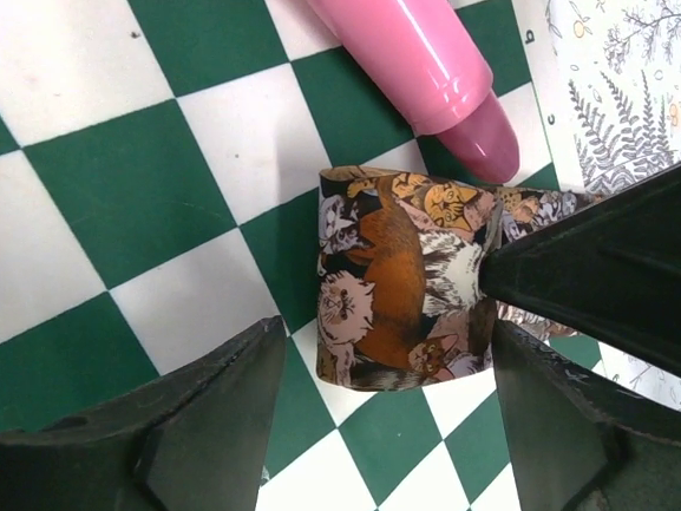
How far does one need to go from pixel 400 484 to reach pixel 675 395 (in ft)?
0.78

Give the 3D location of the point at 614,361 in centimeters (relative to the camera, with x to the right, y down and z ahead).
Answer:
(15.1, 5.9, 26.4)

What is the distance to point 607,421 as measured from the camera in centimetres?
6.9

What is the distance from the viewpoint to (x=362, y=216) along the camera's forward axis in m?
0.13

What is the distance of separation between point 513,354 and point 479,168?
0.262 feet

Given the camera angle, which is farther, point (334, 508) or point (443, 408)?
point (443, 408)

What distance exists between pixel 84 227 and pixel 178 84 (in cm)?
4.4

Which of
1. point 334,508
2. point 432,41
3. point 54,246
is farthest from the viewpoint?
point 334,508

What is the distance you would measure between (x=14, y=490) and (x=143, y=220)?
0.09 m

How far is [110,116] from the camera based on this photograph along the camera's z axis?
5.15 inches

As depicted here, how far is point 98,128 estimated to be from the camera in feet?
0.43

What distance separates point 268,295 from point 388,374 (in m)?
0.05

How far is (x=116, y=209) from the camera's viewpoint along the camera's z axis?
0.13 m

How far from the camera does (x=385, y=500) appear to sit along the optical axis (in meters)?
0.18

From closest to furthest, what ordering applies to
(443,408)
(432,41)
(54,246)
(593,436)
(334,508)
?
(593,436) < (54,246) < (432,41) < (334,508) < (443,408)

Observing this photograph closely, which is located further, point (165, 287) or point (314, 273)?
point (314, 273)

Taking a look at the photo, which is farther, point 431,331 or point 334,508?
point 334,508

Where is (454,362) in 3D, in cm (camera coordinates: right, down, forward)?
(3.1, 2.9, 13.6)

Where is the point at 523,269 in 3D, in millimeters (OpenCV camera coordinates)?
(51, 4, 137)

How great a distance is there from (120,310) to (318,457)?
0.255 ft

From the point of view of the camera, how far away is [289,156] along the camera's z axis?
0.513ft

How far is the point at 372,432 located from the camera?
17.7 centimetres

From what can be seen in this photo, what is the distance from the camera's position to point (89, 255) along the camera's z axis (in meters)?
0.13
